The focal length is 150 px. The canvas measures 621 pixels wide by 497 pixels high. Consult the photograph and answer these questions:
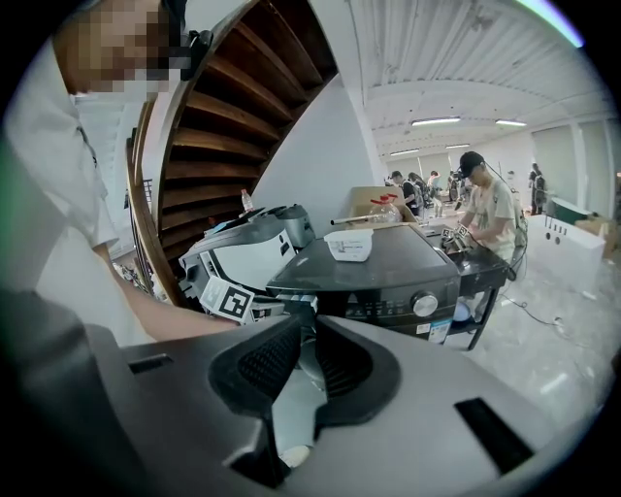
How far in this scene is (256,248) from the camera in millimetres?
711

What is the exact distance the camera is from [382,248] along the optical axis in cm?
53.6

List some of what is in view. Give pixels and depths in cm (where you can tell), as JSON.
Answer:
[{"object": "washing machine", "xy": [379, 282], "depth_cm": 35.0}, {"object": "table", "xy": [482, 281]}]

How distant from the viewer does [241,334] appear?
0.241 ft

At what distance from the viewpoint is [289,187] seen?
5.753ft

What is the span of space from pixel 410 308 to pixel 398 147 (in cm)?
516.9

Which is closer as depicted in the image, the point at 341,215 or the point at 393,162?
the point at 341,215

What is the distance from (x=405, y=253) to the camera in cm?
44.8

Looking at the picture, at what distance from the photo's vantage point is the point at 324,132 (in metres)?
1.407

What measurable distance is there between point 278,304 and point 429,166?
5.799m

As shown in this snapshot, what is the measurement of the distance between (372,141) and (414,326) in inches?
89.78

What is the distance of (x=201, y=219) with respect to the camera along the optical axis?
1.564 meters

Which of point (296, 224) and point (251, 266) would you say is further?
point (296, 224)

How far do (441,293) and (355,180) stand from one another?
61.05 inches

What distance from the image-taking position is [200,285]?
2.495 ft

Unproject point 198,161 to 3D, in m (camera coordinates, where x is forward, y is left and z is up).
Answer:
(1.008, 1.007, 0.755)

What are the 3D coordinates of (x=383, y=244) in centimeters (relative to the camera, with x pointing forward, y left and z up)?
(57.6, -30.1, 0.9)

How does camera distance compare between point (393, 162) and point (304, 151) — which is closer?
point (304, 151)
